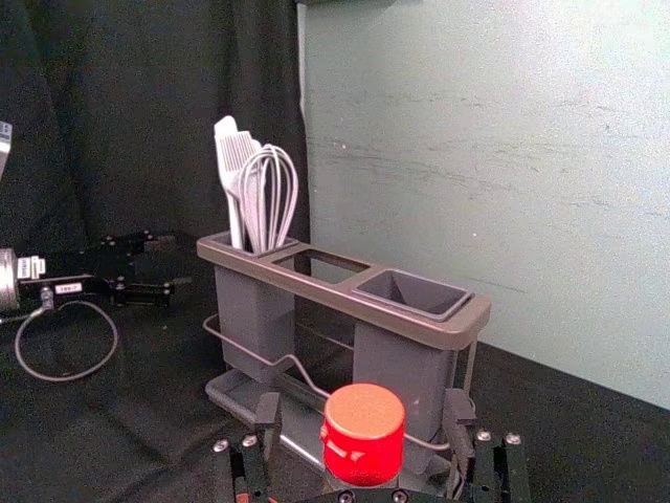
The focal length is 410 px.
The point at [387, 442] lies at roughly 0.14m from the camera.
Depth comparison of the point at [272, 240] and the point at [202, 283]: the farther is the point at [202, 283].
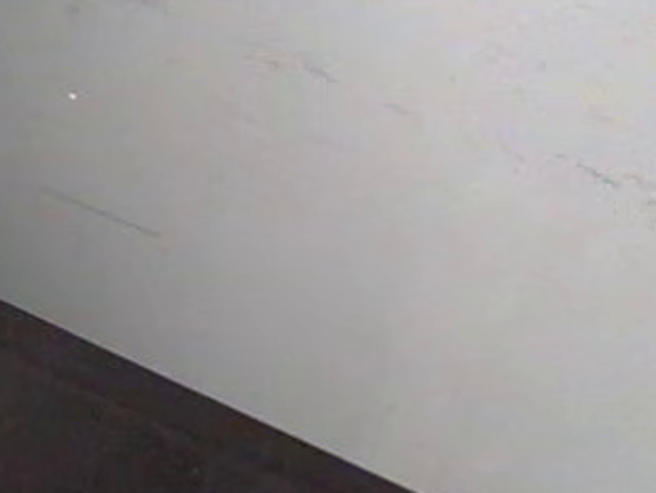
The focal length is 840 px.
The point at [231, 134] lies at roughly 0.69m from the camera.
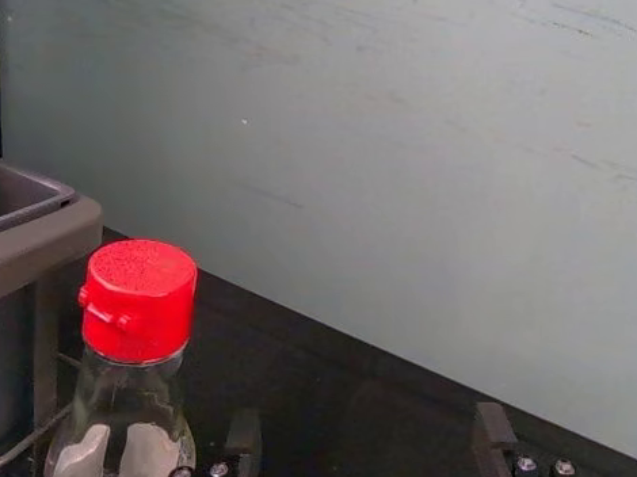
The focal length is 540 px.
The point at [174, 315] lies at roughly 0.15m from the camera.
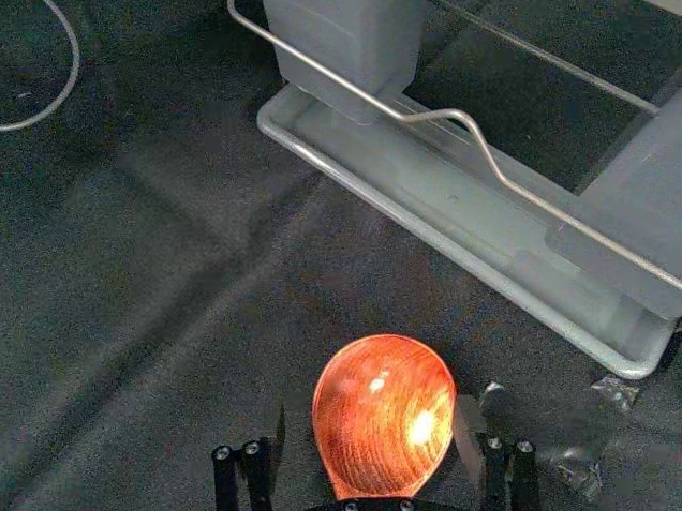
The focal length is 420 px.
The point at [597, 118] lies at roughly 0.26m from the camera.
